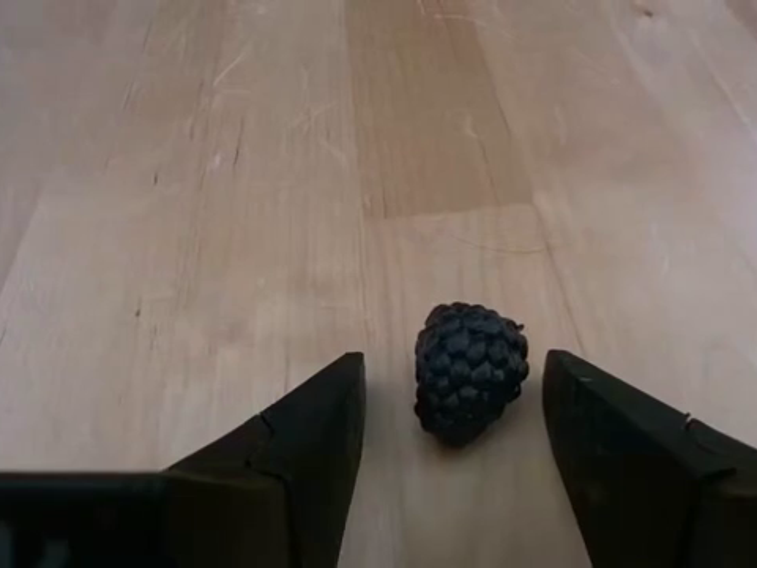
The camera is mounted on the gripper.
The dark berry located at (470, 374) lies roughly 1.7 cm from the fingertips.
